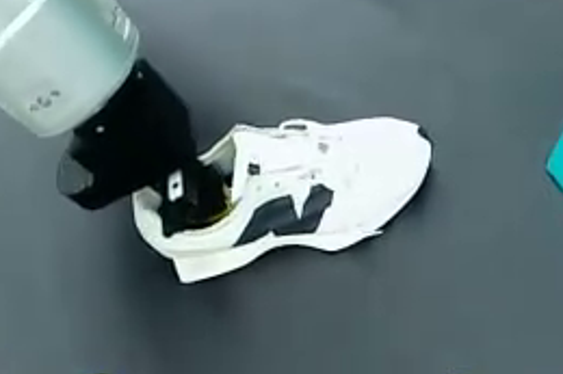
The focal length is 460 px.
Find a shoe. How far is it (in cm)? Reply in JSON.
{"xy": [317, 187], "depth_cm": 40.0}
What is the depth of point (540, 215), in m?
0.42
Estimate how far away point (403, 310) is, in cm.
40.9
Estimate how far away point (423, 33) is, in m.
0.54
